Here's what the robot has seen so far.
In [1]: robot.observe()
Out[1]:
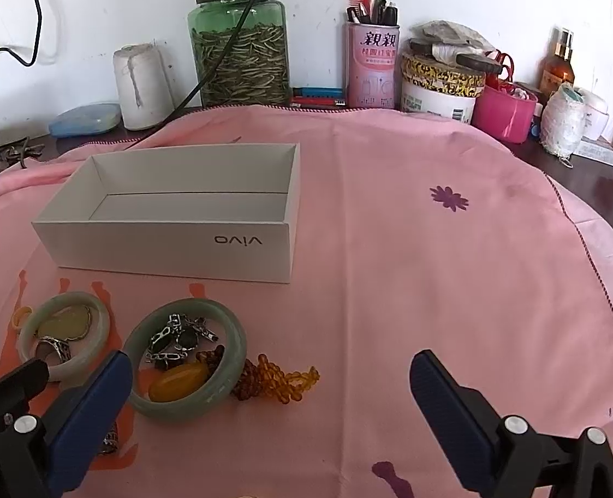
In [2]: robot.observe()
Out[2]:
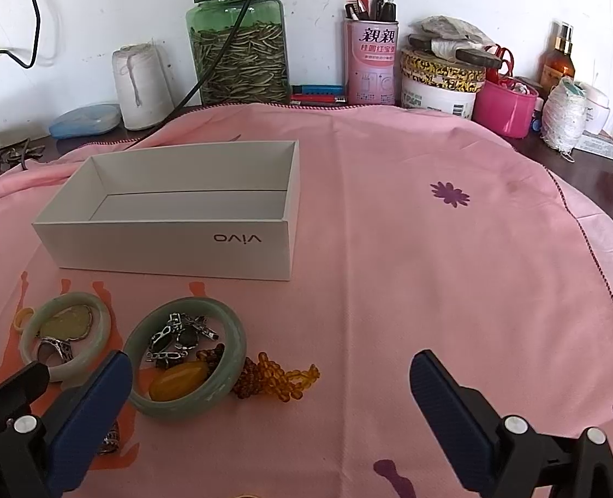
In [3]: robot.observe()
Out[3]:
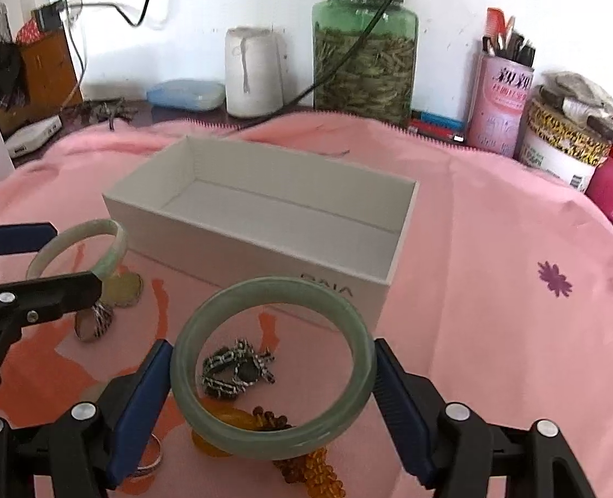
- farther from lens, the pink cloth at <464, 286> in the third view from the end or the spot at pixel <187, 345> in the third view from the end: the pink cloth at <464, 286> in the third view from the end
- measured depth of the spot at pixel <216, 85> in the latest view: 43.6 cm
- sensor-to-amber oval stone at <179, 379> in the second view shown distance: 14.0 cm
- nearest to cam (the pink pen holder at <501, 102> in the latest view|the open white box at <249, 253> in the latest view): the open white box
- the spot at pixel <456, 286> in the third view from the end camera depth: 19.8 cm
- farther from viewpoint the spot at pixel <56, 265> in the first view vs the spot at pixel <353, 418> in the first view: the spot at pixel <56, 265> in the first view
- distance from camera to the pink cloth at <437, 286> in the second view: 19.5 cm
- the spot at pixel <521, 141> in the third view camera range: 31.1 cm
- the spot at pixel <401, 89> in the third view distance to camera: 30.7 cm
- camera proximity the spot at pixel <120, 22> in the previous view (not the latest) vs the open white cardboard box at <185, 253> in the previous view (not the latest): the open white cardboard box at <185, 253> in the previous view (not the latest)
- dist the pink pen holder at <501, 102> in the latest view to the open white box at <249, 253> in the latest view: 30.4 cm
